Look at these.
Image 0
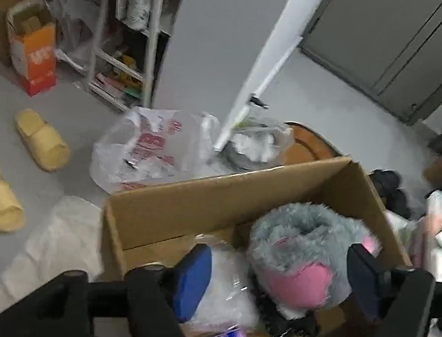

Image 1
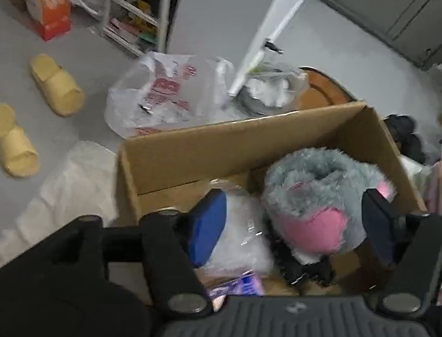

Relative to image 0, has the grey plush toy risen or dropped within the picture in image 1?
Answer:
risen
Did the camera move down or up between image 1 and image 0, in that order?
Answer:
up
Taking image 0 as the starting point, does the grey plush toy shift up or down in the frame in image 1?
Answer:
up
